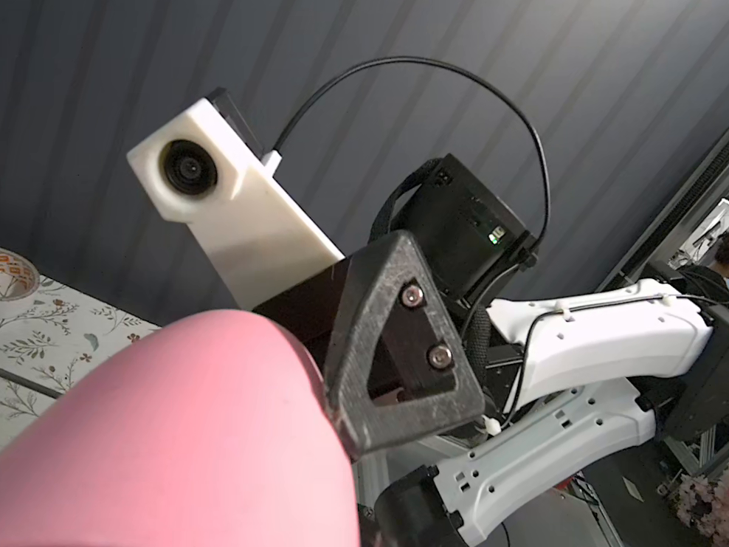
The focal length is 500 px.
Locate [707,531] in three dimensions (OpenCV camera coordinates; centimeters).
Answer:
(180.0, 126.7, 257.5)

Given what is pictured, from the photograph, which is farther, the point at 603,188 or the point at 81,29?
the point at 603,188

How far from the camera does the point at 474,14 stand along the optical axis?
563 millimetres

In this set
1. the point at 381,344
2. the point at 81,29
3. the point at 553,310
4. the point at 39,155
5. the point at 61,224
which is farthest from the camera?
the point at 61,224

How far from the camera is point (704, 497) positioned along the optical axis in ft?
8.719

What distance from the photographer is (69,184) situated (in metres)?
0.613

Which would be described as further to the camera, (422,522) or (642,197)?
(642,197)

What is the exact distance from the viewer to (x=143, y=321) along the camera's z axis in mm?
642

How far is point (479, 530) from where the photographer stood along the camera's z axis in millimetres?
435

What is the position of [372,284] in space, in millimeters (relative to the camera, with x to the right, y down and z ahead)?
(2, 4, 155)

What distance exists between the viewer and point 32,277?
0.571 meters

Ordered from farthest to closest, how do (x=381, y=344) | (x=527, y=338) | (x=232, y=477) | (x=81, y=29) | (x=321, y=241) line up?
(x=81, y=29), (x=527, y=338), (x=321, y=241), (x=381, y=344), (x=232, y=477)

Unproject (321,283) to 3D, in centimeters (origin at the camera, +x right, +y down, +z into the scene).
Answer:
(-1.7, 0.4, 18.8)

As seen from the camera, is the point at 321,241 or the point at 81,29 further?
the point at 81,29

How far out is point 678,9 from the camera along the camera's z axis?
22.66 inches

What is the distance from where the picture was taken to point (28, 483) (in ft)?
0.194

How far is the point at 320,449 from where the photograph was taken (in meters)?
0.094

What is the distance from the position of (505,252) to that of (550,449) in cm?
25.2

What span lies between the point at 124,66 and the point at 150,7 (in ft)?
0.219

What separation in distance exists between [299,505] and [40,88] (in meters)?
0.650

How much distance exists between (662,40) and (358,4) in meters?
0.356

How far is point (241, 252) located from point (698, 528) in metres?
3.377
